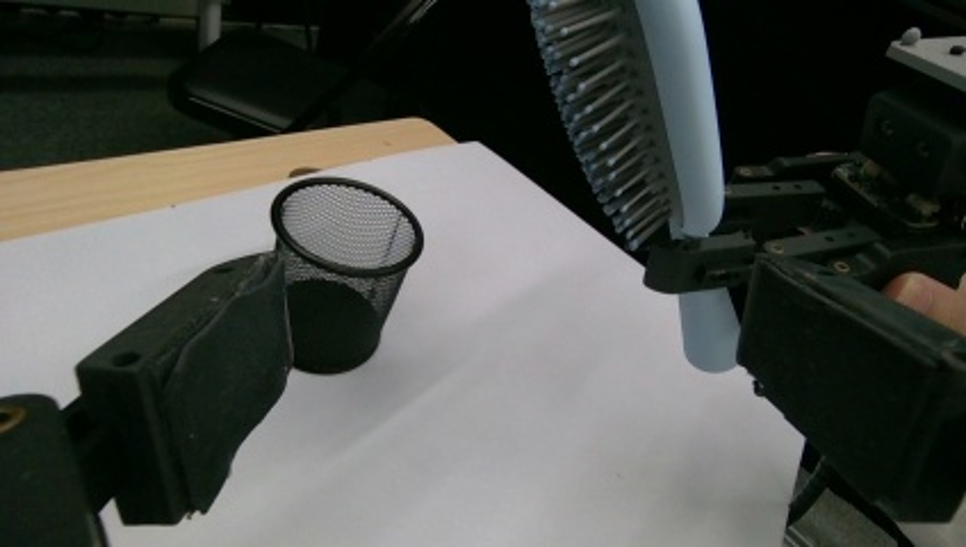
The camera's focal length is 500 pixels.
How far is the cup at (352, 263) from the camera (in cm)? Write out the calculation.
Real size ≈ 12.2 cm
Endpoints: (339, 177), (367, 357)
Size in the image = √((367 − 339)² + (357 − 177)²) = 182 px
Depth = focal length × real size / size in the image = 500 × 12.2 / 182 = 33.5 cm
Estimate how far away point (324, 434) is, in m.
0.298
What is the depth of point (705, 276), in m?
0.195
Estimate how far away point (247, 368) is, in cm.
7.5
